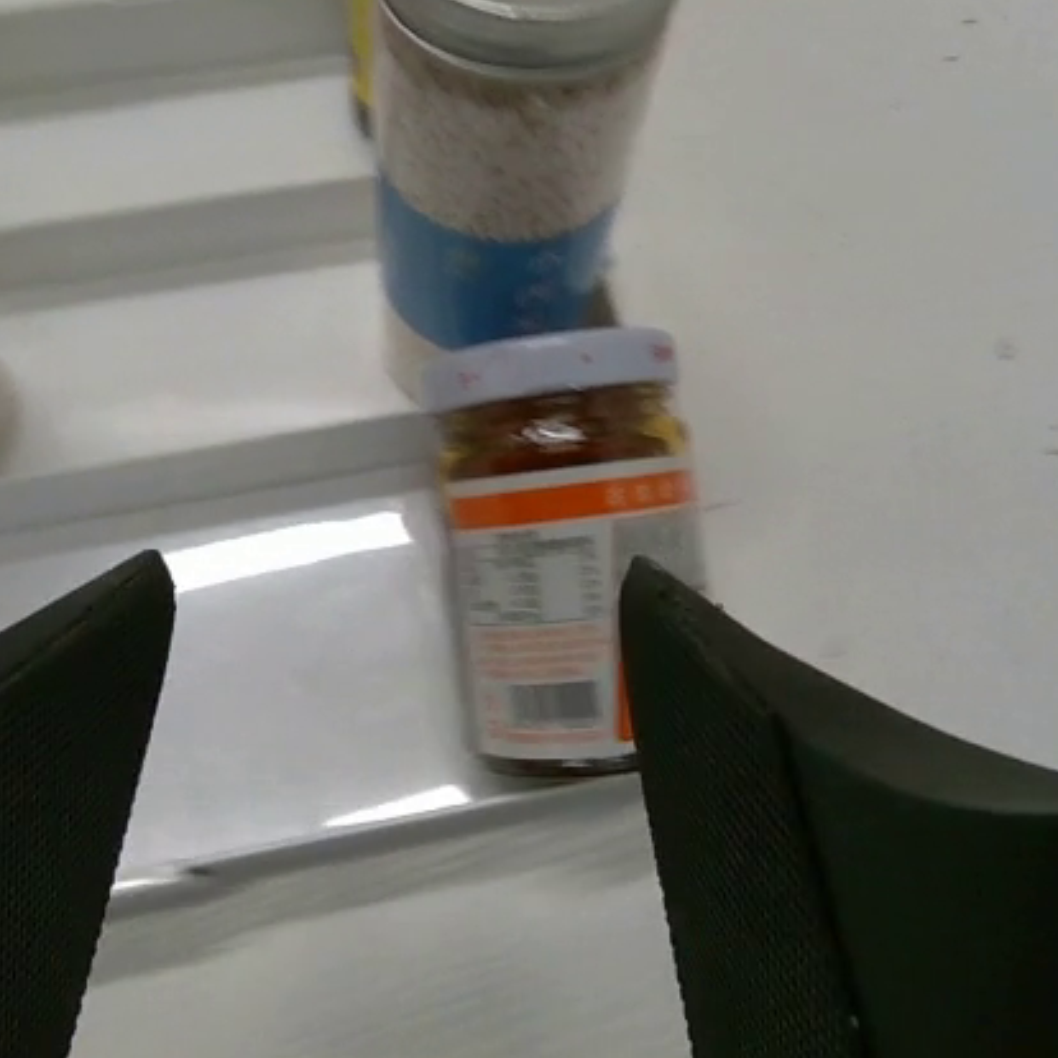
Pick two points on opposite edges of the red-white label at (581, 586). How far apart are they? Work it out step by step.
Real size ≈ 6.1 cm
Endpoints: (569, 467), (600, 760)
Apparent size = √((600 − 569)² + (760 − 467)²) = 295 px
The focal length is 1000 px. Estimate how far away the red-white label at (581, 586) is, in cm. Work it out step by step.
Depth = focal length × real size ÷ apparent size = 1000 × 6.1 ÷ 295 = 20.7 cm
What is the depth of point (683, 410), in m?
0.307
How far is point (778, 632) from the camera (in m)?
0.279
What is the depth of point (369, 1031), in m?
0.237
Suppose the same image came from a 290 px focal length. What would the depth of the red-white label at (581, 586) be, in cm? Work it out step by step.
Depth = focal length × real size ÷ apparent size = 290 × 6.1 ÷ 295 = 6.0 cm
